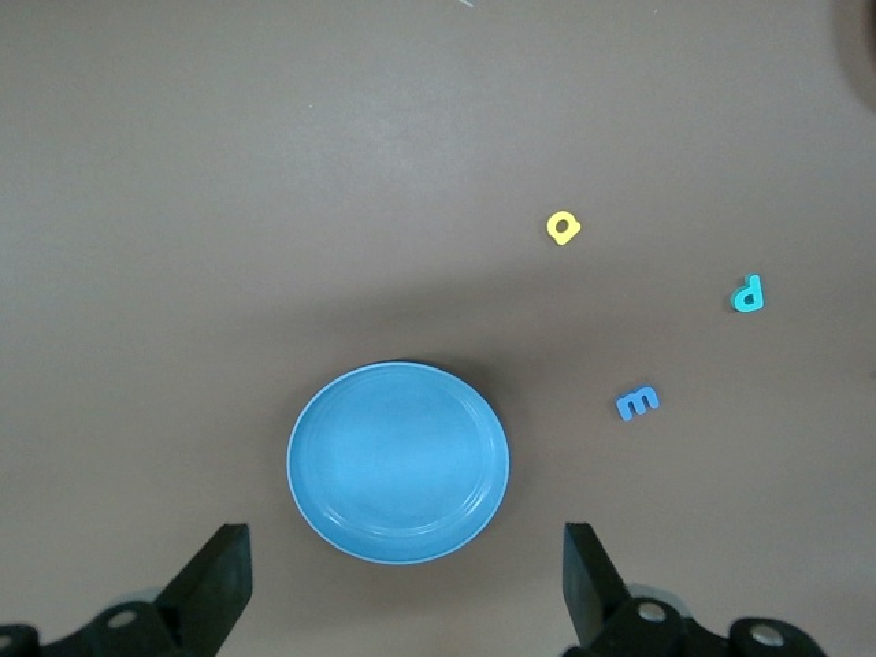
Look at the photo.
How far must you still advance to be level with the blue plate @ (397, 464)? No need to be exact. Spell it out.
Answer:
Thirteen inches
